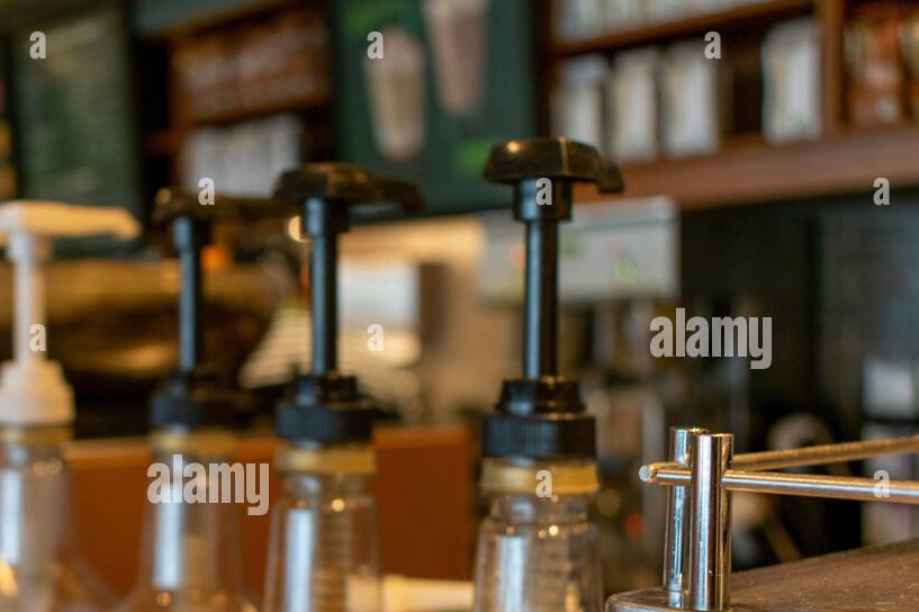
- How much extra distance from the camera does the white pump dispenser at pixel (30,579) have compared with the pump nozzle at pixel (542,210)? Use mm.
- About 307 mm.
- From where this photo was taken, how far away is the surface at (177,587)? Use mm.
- About 1114 mm.
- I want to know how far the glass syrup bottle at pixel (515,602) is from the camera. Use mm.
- About 943 mm.
